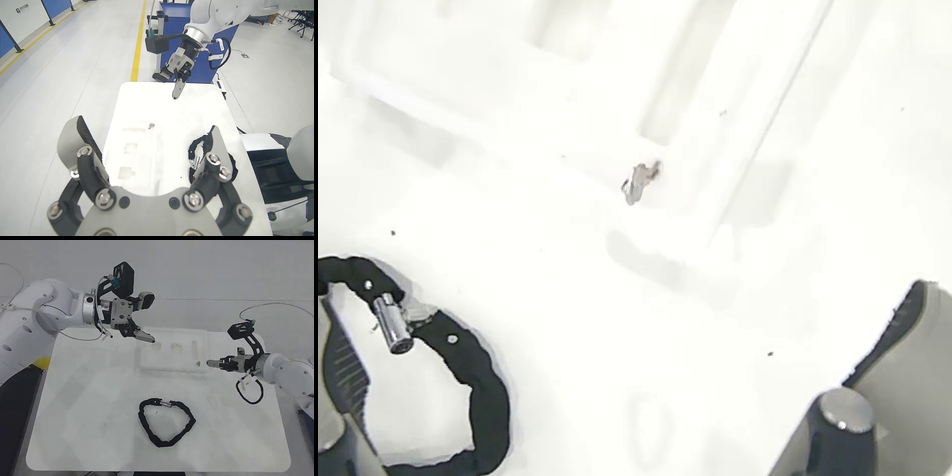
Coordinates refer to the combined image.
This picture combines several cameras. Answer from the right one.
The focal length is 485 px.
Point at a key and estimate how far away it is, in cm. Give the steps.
Position in the image: (642, 179)
Edges: (625, 197), (656, 159)
Apparent size = √((656 - 625)² + (197 - 159)²) = 49 px
Real size ≈ 3.1 cm
Depth = focal length × real size / apparent size = 485 × 3.1 / 49 = 30.7 cm
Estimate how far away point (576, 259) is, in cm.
35.2
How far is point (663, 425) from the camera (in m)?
0.341
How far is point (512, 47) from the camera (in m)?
0.321
